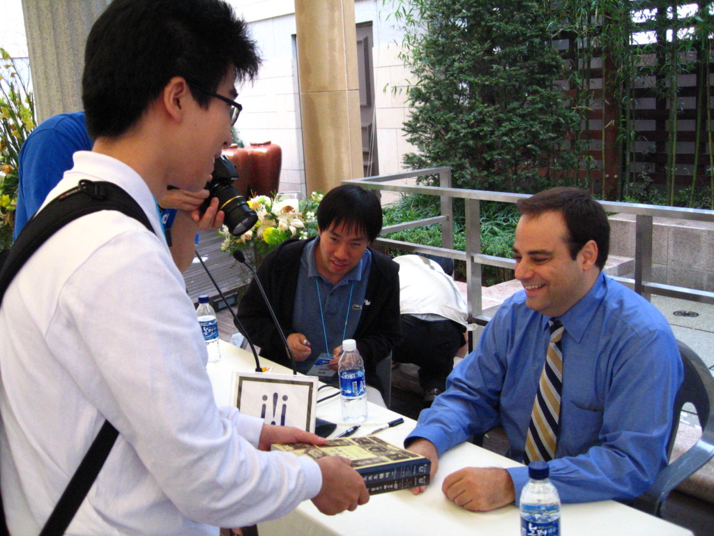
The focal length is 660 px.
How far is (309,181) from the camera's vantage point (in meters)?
5.58

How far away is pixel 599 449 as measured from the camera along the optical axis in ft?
4.36

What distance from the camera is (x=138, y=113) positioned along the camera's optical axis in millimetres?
802

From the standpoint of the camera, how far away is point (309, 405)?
58.9 inches

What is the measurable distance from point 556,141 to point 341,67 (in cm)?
205

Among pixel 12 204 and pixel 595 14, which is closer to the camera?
pixel 12 204

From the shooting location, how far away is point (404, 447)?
4.84 feet

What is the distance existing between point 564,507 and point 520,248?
1.99 ft

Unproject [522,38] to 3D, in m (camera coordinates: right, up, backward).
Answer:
(1.45, 2.01, -5.77)

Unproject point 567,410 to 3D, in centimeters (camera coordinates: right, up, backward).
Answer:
(48, -32, -150)

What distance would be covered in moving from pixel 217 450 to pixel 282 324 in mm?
1480

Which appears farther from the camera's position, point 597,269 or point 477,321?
point 477,321

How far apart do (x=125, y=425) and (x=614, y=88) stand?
226 inches

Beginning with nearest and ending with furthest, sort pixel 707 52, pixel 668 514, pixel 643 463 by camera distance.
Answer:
pixel 643 463
pixel 668 514
pixel 707 52

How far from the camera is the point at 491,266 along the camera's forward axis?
530 centimetres

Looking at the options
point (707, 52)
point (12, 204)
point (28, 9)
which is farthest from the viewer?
point (707, 52)

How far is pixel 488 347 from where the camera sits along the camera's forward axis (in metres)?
1.69

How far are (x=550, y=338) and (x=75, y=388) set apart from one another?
113cm

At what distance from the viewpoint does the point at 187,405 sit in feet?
2.39

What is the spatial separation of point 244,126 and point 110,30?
920cm

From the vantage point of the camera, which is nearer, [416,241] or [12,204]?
[12,204]

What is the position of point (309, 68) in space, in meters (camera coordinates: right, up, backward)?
(-0.38, 1.59, -5.25)

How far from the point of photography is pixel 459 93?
607 cm
